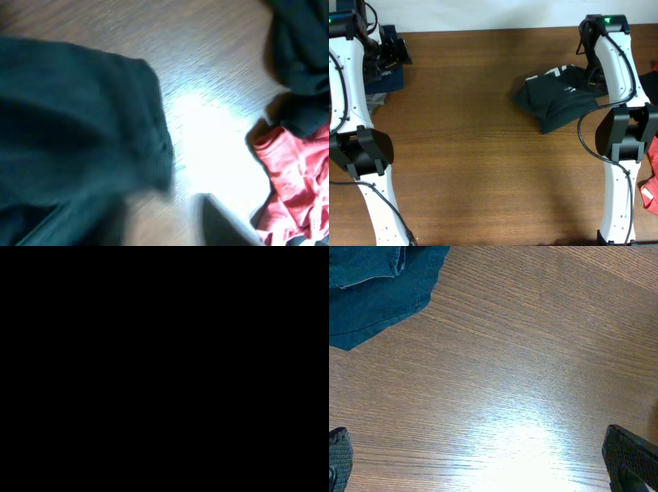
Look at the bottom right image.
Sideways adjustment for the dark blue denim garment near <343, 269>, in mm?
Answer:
Left: 66 millimeters
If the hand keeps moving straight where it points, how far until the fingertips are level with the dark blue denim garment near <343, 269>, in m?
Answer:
0.059 meters
